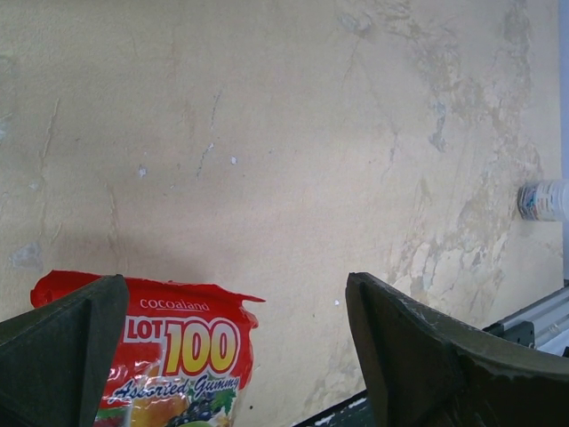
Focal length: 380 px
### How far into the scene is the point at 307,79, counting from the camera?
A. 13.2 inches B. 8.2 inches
A. 13.2 inches

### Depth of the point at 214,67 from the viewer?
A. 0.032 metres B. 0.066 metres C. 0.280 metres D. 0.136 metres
C. 0.280 metres

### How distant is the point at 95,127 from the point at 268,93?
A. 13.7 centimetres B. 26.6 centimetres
A. 13.7 centimetres

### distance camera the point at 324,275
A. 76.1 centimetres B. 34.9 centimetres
B. 34.9 centimetres

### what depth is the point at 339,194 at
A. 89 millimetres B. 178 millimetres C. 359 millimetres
C. 359 millimetres

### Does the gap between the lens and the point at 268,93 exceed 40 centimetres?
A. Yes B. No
B. No

